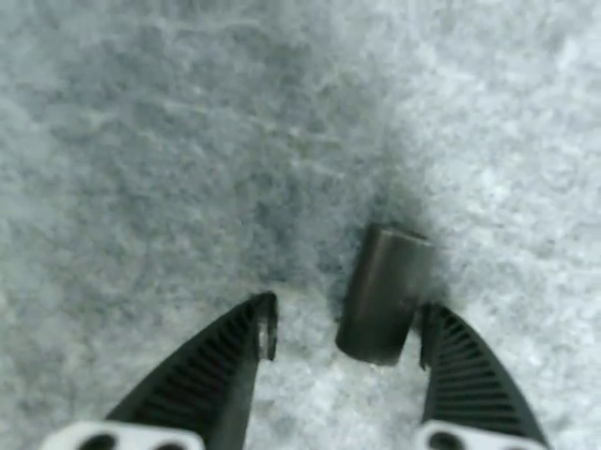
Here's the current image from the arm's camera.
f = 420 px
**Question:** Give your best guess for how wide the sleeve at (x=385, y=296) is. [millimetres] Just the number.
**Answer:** 17

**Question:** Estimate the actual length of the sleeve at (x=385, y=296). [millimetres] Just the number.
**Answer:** 34

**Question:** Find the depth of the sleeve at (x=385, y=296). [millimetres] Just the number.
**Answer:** 101

